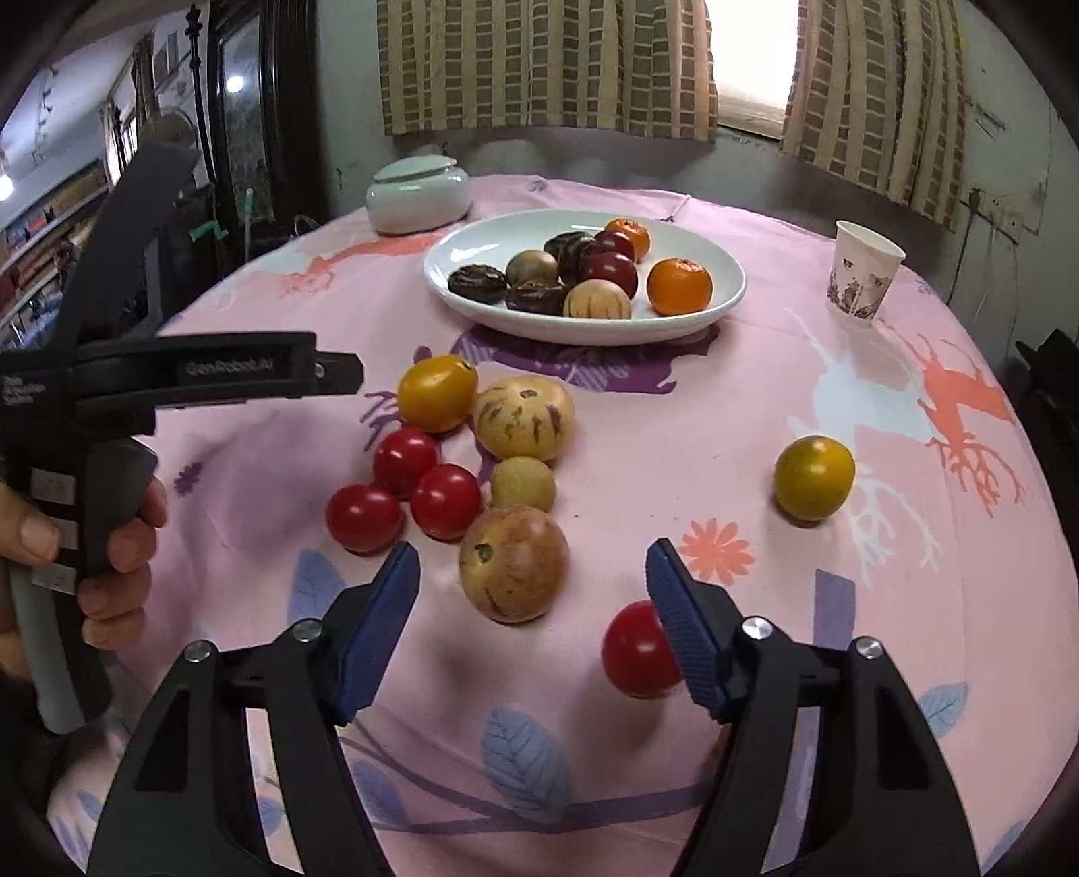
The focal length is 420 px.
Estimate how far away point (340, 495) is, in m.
0.155
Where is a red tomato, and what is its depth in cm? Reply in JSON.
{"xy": [638, 659], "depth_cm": 11.0}
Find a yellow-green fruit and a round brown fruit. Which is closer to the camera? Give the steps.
Yellow-green fruit: at (518, 479), depth ≈ 16.2 cm
Round brown fruit: at (514, 552), depth ≈ 12.9 cm
Comparison: 12.9 < 16.2
Closer: round brown fruit
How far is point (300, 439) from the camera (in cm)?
21.2
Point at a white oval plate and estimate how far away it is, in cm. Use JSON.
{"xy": [489, 241], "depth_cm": 36.2}
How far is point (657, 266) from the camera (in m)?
0.261
